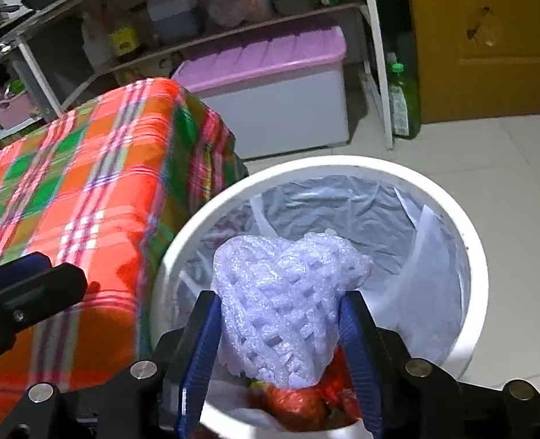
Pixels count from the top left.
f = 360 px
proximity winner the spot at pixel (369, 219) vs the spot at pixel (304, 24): The spot at pixel (369, 219).
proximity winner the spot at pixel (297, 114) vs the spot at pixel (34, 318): The spot at pixel (34, 318).
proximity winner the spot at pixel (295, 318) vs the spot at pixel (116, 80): The spot at pixel (295, 318).
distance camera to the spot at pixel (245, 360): 0.112m.
